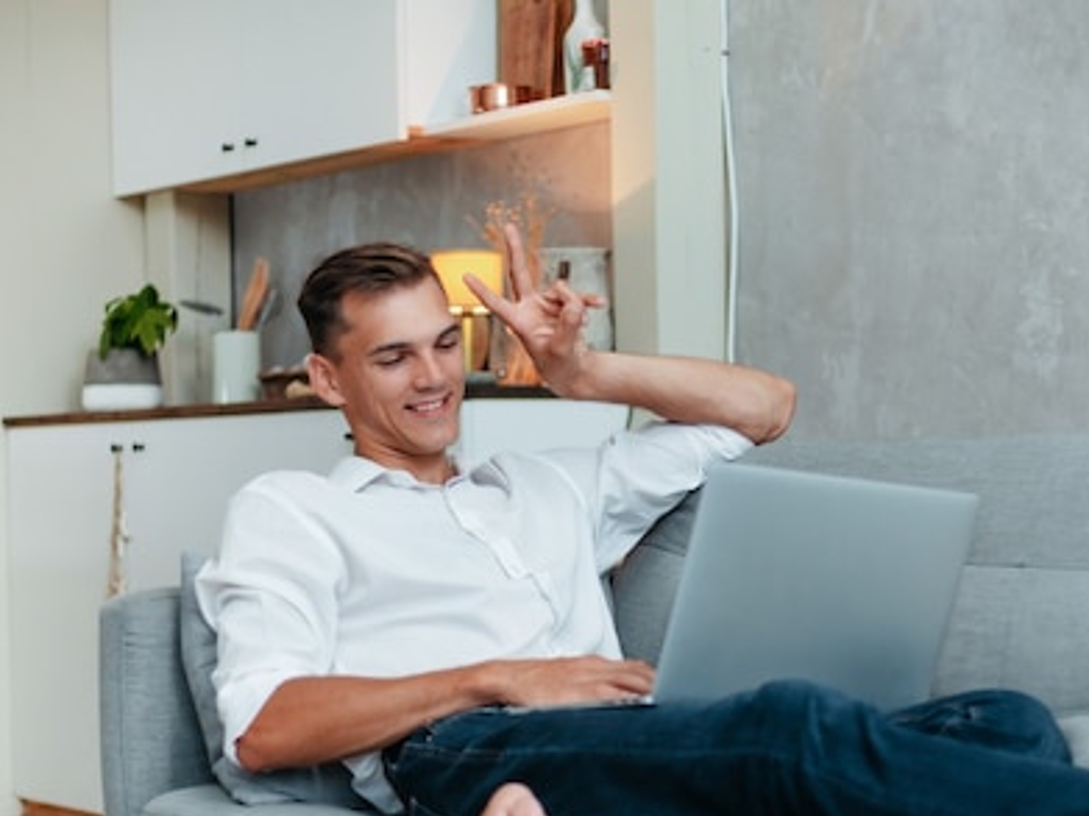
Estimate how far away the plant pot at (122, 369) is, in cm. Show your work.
Edge pixels: (85, 366), (159, 367)
Physical span ~ 18.0 cm
Span in the image = sqrt((159 - 85)**2 + (367 - 366)**2) = 74 px
Focal length ~ 2280 px
Depth = focal length * physical span / span in the image = 2280 * 18.0 / 74 = 554.6 cm
